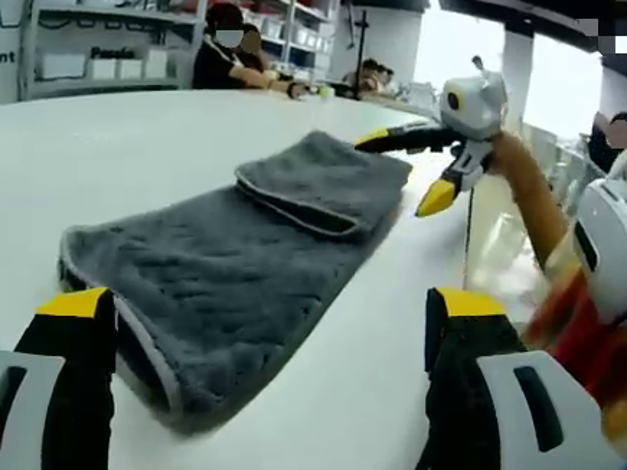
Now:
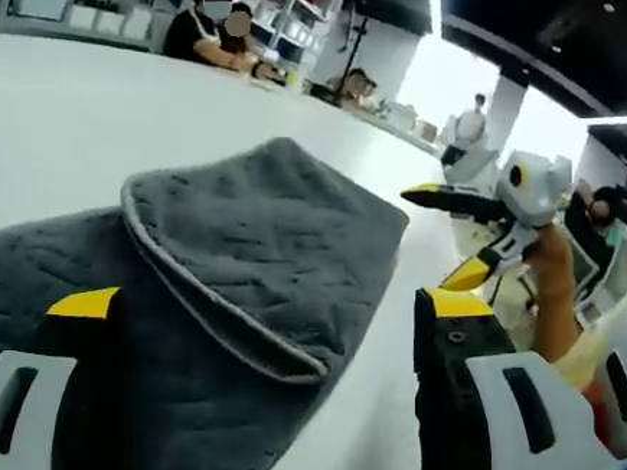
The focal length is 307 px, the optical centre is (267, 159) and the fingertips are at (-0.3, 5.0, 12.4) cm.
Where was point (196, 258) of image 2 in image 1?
[285, 195]
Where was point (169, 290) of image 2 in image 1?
[277, 210]
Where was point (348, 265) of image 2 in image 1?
[372, 194]
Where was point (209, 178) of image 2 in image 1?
[278, 161]
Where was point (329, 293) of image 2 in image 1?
[361, 205]
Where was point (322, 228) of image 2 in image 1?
[352, 177]
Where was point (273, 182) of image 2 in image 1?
[316, 158]
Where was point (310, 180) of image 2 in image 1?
[341, 153]
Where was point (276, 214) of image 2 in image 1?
[321, 174]
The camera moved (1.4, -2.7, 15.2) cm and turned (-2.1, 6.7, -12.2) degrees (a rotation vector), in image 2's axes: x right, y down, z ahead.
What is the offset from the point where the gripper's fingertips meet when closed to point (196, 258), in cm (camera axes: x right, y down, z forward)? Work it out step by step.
Match in image 1: (285, 195)
Lens distortion: too large to triangulate
Depth by eye ≈ 15.1 cm
Right of the camera ≈ -3.7 cm
Down from the camera ≈ 5.2 cm
From the fingertips = (right, down, depth) − fingertips = (-3.7, 5.2, 15.1) − (-0.3, 5.0, 12.4) = (-3.4, 0.2, 2.7) cm
Is that point where the fingertips would close? no
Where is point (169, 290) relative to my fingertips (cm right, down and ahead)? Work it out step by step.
Match in image 1: (277, 210)
Lens distortion: too large to triangulate
Depth by eye ≈ 13.9 cm
Right of the camera ≈ -5.0 cm
Down from the camera ≈ 6.6 cm
From the fingertips = (right, down, depth) − fingertips = (-5.0, 6.6, 13.9) − (-0.3, 5.0, 12.4) = (-4.7, 1.6, 1.5) cm
Is that point where the fingertips would close? maybe
